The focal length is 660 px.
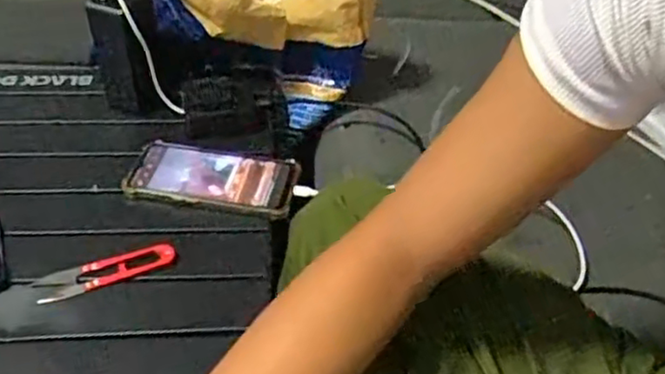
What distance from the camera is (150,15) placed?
0.743m

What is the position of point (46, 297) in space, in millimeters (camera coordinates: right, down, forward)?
(-244, 95, 563)

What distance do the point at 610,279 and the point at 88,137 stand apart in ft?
2.347

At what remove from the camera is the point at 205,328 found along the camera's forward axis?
54.5 cm

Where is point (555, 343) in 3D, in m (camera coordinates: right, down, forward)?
(0.166, 0.117, 0.492)

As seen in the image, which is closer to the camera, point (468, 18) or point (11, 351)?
point (11, 351)

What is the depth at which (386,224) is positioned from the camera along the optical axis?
0.380 meters

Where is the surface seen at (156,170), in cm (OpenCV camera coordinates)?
(-17.8, -1.6, 66.8)

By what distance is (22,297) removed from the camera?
1.841 feet

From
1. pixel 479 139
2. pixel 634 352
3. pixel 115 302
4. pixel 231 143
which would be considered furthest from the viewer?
pixel 231 143

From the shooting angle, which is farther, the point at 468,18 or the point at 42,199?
the point at 468,18

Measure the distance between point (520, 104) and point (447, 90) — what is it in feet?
1.979

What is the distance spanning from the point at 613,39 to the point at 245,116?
0.546 m

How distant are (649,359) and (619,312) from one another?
15.6 cm

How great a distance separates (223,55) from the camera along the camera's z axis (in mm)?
788

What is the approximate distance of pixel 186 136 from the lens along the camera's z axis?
0.752 metres

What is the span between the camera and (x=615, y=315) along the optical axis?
63.7cm

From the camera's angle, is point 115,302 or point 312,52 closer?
point 115,302

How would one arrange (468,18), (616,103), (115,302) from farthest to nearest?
(468,18), (115,302), (616,103)

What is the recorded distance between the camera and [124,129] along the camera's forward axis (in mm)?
749

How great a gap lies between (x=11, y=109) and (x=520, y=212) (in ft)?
2.051

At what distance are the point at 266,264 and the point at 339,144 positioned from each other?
0.261 meters

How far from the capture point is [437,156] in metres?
0.367
